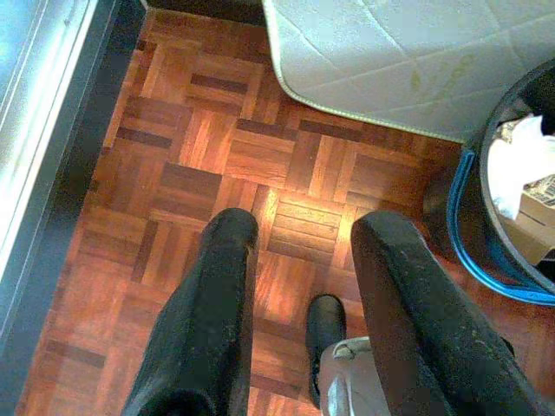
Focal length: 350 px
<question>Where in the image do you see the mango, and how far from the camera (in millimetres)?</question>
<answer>I don't see the mango anywhere in the frame.</answer>
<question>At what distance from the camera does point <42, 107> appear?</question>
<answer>605 mm.</answer>
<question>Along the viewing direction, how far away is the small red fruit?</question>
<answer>I can't see the small red fruit here.</answer>
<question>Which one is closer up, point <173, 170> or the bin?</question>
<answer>The bin.</answer>
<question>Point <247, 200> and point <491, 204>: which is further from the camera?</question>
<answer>Point <247, 200>.</answer>
